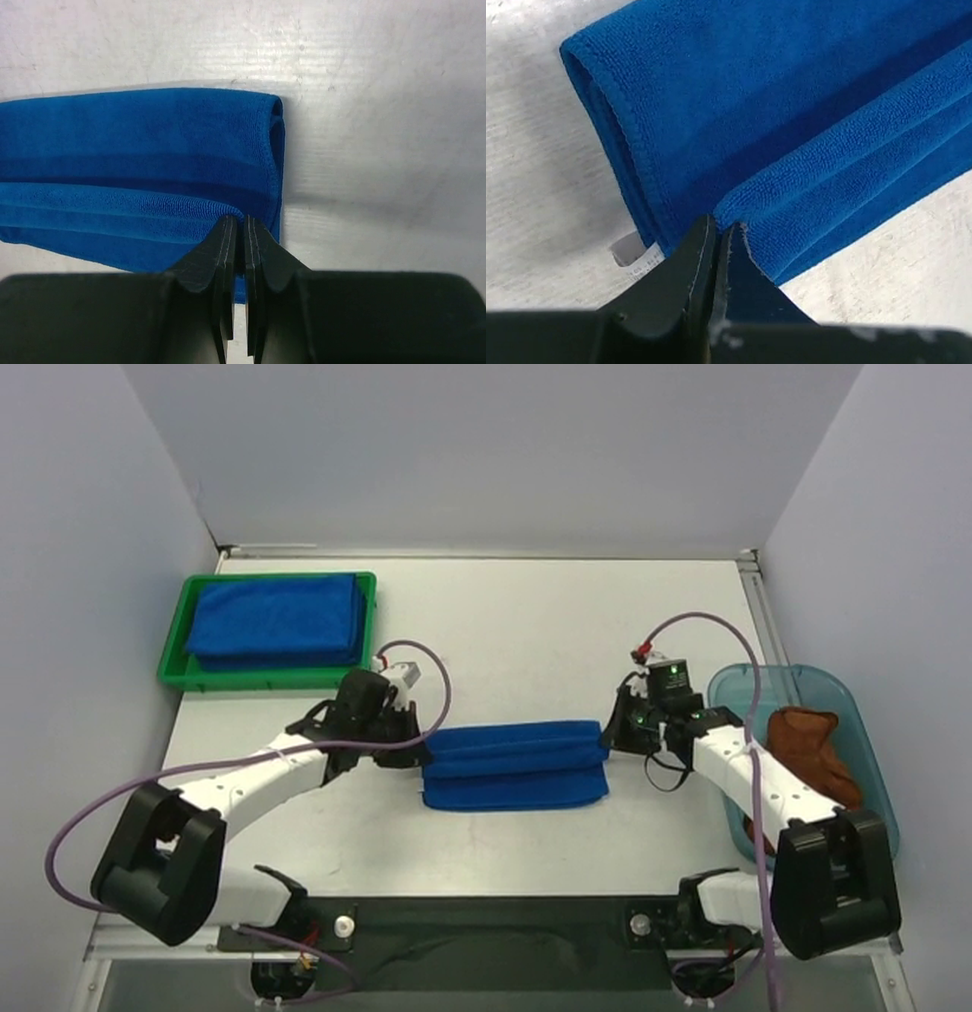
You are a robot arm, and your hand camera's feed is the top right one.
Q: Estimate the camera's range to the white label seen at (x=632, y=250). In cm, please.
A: Roughly 19.4 centimeters from the viewpoint.
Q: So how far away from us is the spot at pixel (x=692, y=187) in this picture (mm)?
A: I'd estimate 178 millimeters.
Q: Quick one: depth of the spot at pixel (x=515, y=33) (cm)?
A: The spot at pixel (x=515, y=33) sits about 15.5 centimeters away.
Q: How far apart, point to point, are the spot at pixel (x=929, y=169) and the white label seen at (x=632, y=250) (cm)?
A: Close to 15.5 centimeters.
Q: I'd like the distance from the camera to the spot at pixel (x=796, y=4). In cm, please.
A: Approximately 18.1 centimeters.
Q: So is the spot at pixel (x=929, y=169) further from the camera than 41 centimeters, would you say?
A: Nope.
